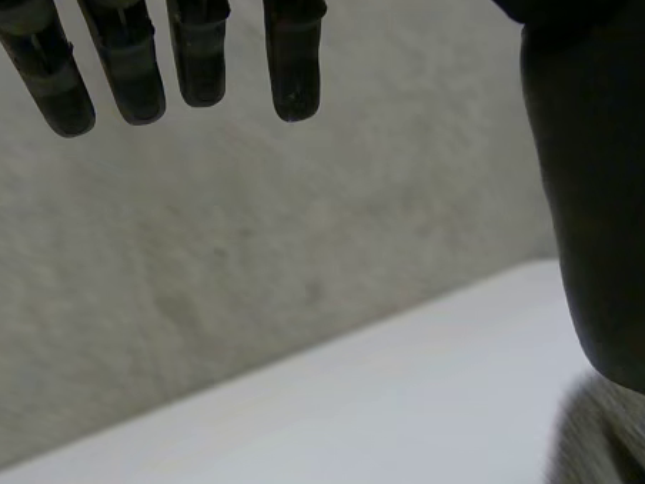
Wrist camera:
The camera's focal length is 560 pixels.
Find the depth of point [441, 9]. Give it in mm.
839
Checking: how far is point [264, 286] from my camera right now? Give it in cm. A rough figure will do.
69
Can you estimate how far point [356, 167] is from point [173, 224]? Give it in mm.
262
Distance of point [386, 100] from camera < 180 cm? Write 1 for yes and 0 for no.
1
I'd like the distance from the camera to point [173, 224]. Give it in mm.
631
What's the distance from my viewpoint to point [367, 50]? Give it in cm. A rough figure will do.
77
